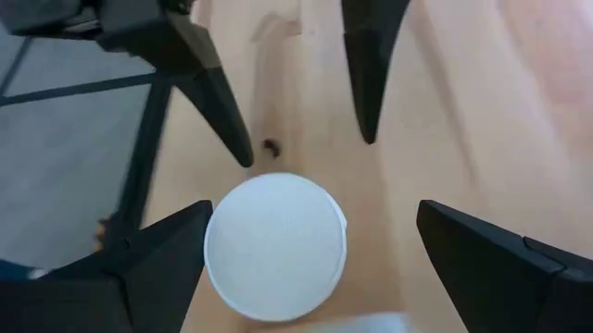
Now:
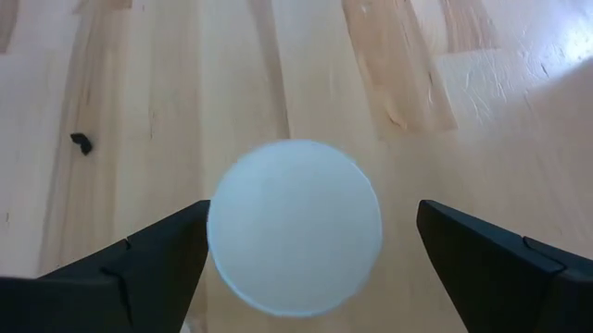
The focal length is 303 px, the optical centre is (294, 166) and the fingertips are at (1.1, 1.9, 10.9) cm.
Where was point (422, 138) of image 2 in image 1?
out of view
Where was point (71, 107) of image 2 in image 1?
[260, 119]
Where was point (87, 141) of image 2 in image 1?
[275, 146]
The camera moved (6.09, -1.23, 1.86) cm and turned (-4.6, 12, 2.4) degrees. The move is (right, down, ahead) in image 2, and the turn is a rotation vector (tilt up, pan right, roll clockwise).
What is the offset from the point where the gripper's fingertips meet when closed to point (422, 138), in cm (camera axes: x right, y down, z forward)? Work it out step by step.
Match in image 1: out of view, so can't triangulate
Estimated depth ≈ 16.0 cm
Right of the camera = (x - centre x) · depth / focal length = (422 - 294) · 16.0 / 303 = 6.8 cm
Down from the camera = (y - centre y) · depth / focal length = (138 - 166) · 16.0 / 303 = -1.5 cm
Offset = (right, down, depth) - fingertips = (6.8, -1.5, 16.0) - (1.1, 1.9, 10.9) = (5.7, -3.4, 5.1) cm
Would closing now pinch that exact spot? no
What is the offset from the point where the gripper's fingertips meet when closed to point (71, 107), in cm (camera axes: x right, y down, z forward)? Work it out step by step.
Match in image 1: (260, 119)
Lens distortion: small
With the camera's turn undone = (260, 119) rotated by (4.6, -12, -2.4) degrees = (189, 94)
Parallax in x = 189 - 71 = 118 px
Pixels from centre = 189 - 294 = -105 px
Depth = (focal length · move right - pixels from centre · move ahead) / parallax = (303 · 6.09 - (-105) · 1.86) / 118 = (1845.27 - (-195.3)) / 118 = 2040.57 / 118 = 17.3 cm
Right of the camera ≈ -12.9 cm
Down from the camera ≈ -3.4 cm
Offset = (right, down, depth) - fingertips = (-12.9, -3.4, 17.3) - (1.1, 1.9, 10.9) = (-14.0, -5.3, 6.4) cm
Would closing now pinch that exact spot? no
